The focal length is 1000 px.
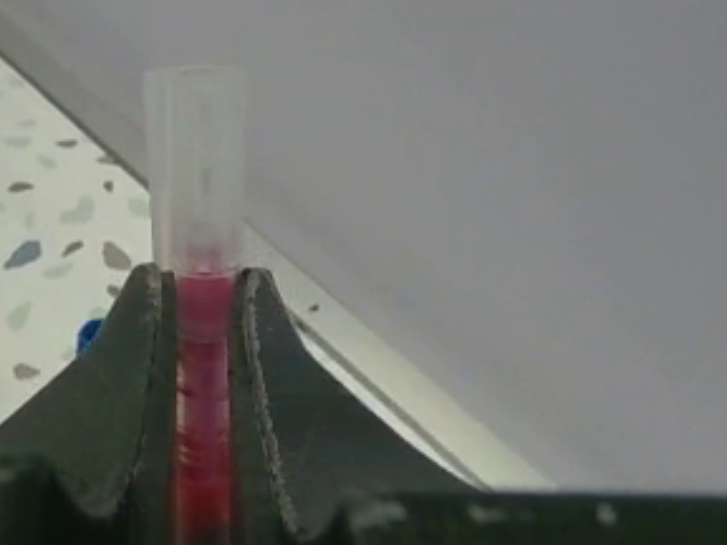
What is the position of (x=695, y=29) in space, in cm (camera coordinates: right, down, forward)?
(9.1, -6.8, 28.5)

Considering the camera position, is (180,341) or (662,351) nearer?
(180,341)

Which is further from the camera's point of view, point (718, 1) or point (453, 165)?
point (453, 165)

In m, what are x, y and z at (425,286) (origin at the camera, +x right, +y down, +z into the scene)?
(0.025, 0.005, 0.437)

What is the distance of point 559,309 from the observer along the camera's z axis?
383 millimetres

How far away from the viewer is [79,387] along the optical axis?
0.314ft

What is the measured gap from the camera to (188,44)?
1.592 ft

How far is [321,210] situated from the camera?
467mm

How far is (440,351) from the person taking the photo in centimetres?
44.7

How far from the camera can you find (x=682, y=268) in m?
0.331

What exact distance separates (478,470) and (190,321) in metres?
0.316

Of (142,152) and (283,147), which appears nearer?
(283,147)

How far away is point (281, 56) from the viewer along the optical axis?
43.1cm

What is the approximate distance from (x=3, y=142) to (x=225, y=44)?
0.476 feet

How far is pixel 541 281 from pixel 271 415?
30.0 centimetres

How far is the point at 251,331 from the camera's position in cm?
11.5

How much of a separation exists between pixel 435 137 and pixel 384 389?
11.8 centimetres

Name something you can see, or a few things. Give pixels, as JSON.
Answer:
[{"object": "thin red pen", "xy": [195, 147]}]
